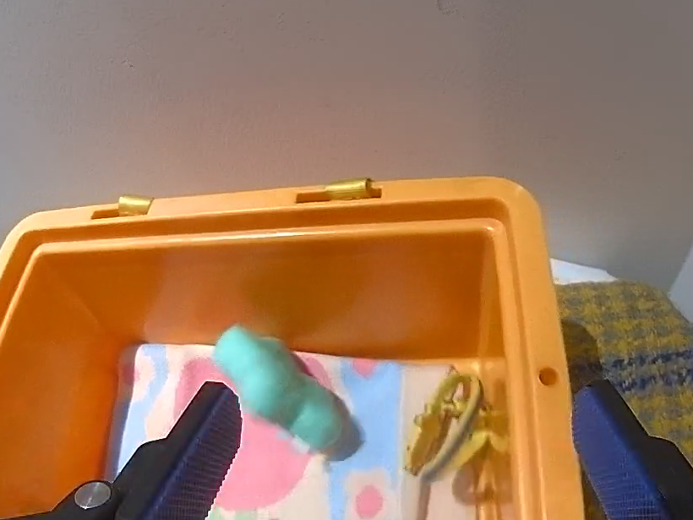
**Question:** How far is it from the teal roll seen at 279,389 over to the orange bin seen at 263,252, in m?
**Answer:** My estimate is 0.076 meters.

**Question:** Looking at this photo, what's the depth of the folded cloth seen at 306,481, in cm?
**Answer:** Looks like 27.3 centimeters.

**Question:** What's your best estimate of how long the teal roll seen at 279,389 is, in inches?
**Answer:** That's around 4.0 inches.

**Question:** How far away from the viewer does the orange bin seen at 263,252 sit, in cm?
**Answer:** Looks like 24.8 centimeters.

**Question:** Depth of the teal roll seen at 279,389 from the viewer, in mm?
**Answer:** It's 266 millimeters away.

